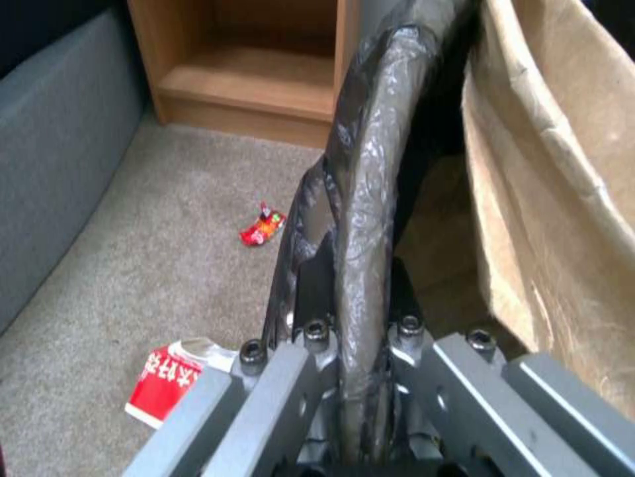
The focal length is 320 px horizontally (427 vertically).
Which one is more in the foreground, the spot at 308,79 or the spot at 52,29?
The spot at 52,29 is in front.

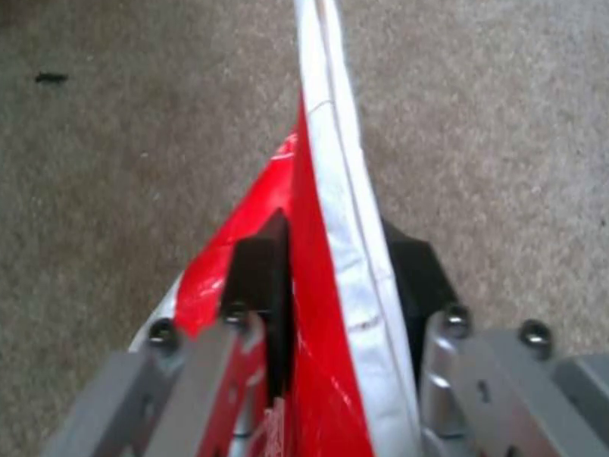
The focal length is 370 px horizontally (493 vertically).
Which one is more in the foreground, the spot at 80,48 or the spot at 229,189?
The spot at 229,189 is in front.

